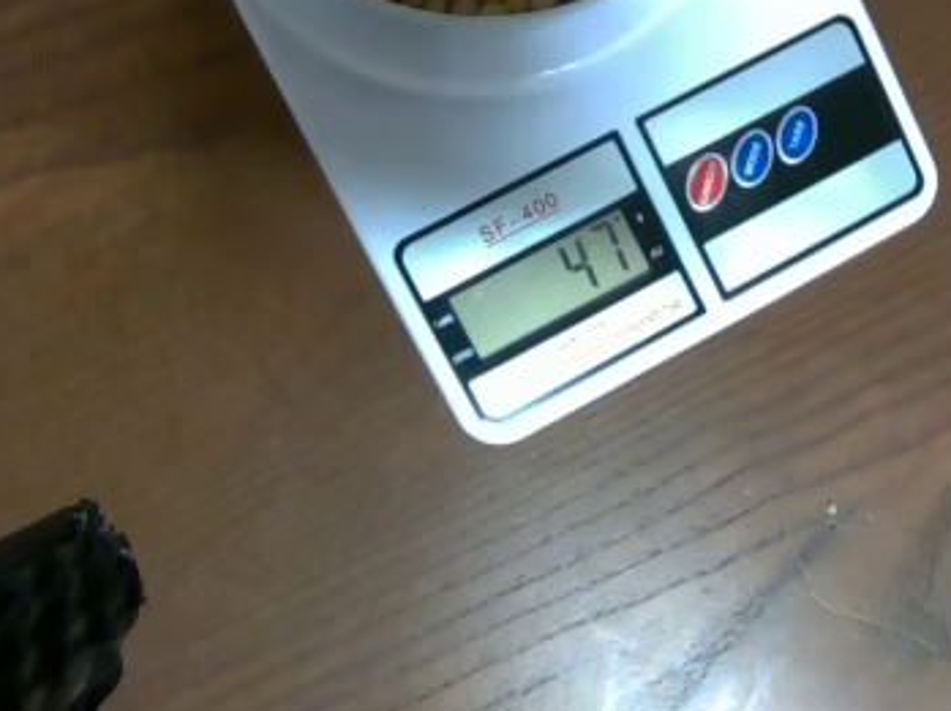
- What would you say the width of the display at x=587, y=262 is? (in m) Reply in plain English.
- The width across the display at x=587, y=262 works out to 0.018 m.
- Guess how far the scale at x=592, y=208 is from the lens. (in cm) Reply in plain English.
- The z-distance from the camera to the scale at x=592, y=208 is 23.7 cm.
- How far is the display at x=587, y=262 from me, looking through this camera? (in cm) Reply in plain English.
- Relative to the camera, the display at x=587, y=262 sits at a depth of 23.8 cm.
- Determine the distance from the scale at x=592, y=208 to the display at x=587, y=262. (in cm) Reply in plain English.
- The scale at x=592, y=208 and the display at x=587, y=262 are 1.5 cm apart.
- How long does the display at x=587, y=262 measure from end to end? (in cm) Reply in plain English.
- The physical length of the display at x=587, y=262 comes to roughly 5.1 cm.
